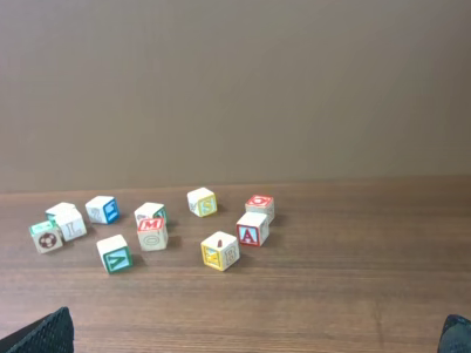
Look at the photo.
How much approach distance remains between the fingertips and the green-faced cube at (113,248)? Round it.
0.30 metres.
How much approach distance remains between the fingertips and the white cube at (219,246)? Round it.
0.29 metres.
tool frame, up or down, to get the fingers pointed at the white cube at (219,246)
Down.
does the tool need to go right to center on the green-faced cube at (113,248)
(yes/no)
No.
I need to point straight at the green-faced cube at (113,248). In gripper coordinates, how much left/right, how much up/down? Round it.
Left 0.17 metres, then down 0.17 metres.
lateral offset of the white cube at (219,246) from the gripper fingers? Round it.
Left 0.04 metres.
